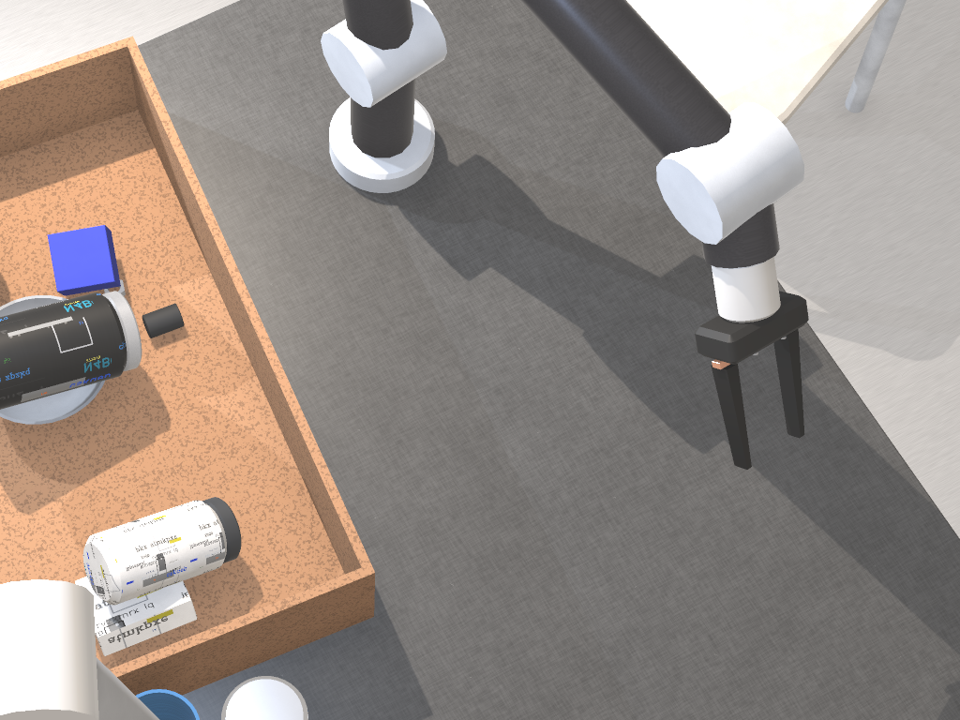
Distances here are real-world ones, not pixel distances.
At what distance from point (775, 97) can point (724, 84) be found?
0.062m

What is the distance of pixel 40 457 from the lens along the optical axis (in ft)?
6.900

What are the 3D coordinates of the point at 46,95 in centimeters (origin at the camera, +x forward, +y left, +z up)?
(217.7, 42.3, 25.8)

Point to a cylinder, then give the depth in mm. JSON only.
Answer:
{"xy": [162, 321], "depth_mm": 2145}

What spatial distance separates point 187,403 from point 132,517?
0.125 m

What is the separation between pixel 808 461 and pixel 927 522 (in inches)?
4.96

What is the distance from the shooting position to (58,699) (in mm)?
1203

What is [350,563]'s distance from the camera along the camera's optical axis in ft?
6.597

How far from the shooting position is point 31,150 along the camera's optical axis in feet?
7.360

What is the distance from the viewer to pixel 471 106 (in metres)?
2.295

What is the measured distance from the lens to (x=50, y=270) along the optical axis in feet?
7.176

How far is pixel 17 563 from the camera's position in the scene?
2.058 metres

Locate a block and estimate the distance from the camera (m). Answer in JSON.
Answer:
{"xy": [83, 260], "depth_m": 2.117}

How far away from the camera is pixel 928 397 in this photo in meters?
2.954

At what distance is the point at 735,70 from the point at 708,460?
25.40 inches

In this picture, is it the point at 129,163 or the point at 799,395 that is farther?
the point at 129,163

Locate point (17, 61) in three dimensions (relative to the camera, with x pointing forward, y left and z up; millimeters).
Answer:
(3102, 643, 415)

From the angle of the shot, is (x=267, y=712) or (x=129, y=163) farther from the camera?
(x=129, y=163)

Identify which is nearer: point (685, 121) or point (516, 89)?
point (685, 121)
